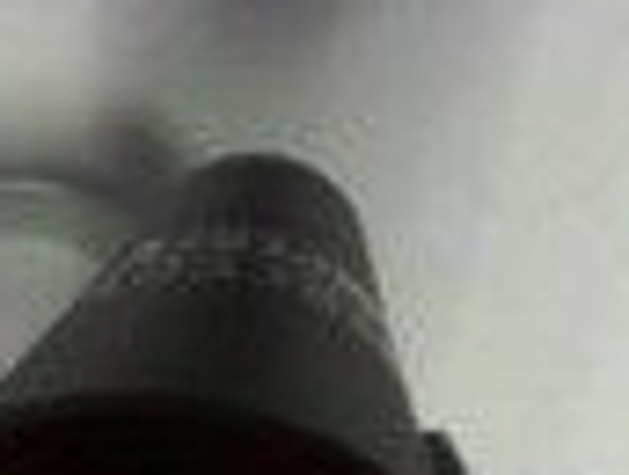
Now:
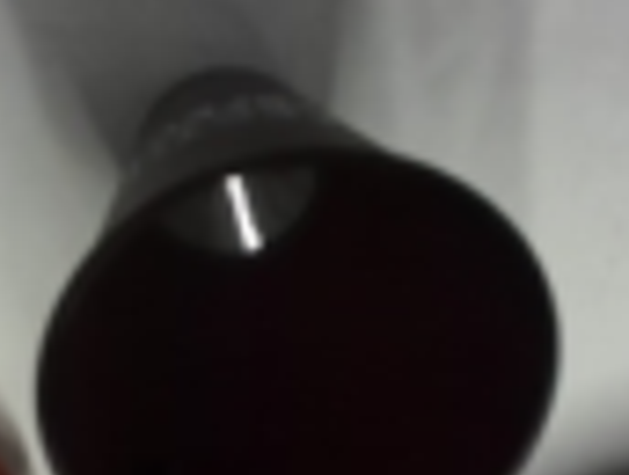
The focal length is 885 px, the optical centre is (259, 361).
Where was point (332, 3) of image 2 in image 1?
out of view
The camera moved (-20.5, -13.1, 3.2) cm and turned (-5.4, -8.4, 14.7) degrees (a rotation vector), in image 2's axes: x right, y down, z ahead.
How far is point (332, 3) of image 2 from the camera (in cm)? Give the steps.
Same point in image 1: out of view, so can't triangulate
Depth ≈ 24.7 cm
